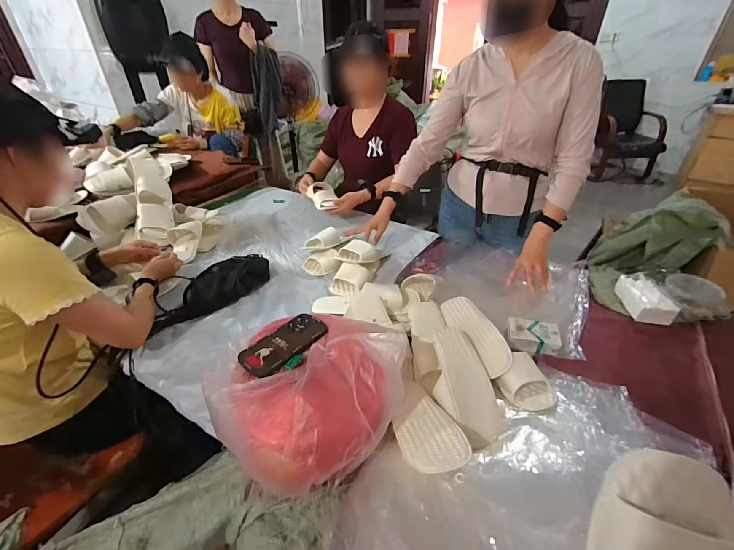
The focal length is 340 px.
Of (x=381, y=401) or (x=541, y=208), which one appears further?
(x=541, y=208)

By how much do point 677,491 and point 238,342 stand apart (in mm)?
645

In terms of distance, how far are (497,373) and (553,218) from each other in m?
0.61

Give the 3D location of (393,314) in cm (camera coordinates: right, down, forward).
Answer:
(6.9, 10.2, 85.4)

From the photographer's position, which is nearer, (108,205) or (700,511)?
(700,511)

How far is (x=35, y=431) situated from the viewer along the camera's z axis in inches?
28.17

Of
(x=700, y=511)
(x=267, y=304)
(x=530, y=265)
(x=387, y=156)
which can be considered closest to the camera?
(x=700, y=511)

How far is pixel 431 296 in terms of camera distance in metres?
0.92

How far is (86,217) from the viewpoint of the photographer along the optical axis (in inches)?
44.20

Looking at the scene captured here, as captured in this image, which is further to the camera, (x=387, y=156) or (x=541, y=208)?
(x=387, y=156)

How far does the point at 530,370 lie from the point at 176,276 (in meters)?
0.98

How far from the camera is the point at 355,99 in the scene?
1492 millimetres

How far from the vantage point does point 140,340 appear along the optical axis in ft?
2.55

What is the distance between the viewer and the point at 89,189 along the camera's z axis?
1.27m

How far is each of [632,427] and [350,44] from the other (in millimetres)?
1432

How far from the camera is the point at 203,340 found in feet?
2.65

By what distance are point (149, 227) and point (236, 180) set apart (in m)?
0.59

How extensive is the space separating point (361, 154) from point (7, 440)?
1.42 m

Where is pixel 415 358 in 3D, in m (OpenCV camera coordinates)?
(0.107, 0.182, 0.733)

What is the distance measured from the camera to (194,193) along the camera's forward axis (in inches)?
54.66

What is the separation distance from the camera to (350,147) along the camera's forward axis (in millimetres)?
1586

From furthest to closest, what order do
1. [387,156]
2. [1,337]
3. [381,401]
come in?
[387,156] > [1,337] > [381,401]

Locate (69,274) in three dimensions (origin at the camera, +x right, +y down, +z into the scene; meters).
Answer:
(-0.569, -0.001, 0.644)
